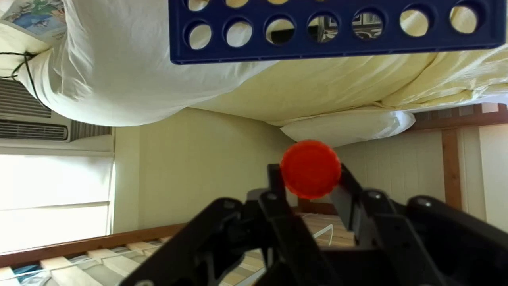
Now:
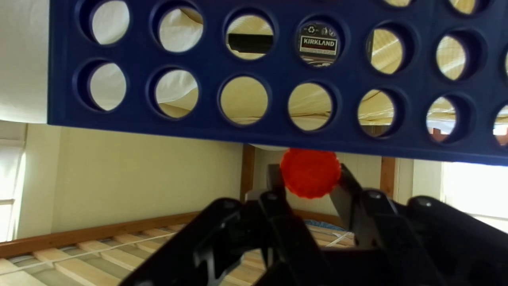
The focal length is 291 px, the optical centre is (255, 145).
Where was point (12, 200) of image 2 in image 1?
[108, 202]
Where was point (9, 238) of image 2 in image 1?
[107, 234]
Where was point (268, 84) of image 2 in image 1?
[293, 16]
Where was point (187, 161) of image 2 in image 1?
[245, 165]
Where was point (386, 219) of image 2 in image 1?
on the gripper
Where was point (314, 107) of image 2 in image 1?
[361, 98]
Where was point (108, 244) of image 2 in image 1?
hidden
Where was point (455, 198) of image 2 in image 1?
out of view
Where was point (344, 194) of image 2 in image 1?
on the gripper
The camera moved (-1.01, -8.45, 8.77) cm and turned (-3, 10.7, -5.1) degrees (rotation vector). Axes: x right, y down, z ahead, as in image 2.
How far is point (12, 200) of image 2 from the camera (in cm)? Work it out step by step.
Same point in image 1: (108, 202)
Lens distortion: small
With the camera's turn undone = (108, 202) rotated by (3, -10.7, 5.1) degrees = (29, 175)
Parallax in y = 175 - 200 = -25 px
Pixels from centre = 175 - 145 = 30 px
Depth = (focal length * move down - pixels from centre * move ahead) / parallax = (291 * (-8.45) - 30 * 8.77) / (-25) = (-2458.95 - 263.1) / (-25) = -2722.05 / (-25) = 108.9 cm
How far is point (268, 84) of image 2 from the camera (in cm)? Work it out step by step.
Same point in image 1: (293, 16)
Lens distortion: small
With the camera's turn undone = (293, 16) rotated by (3, -10.7, 5.1) degrees = (251, 0)
Parallax in y = 0 - 84 = -84 px
Pixels from centre = 0 - 145 = -145 px
Depth = (focal length * move down - pixels from centre * move ahead) / parallax = (291 * (-8.45) - (-145) * 8.77) / (-84) = (-2458.95 - (-1271.65)) / (-84) = -1187.3 / (-84) = 14.1 cm
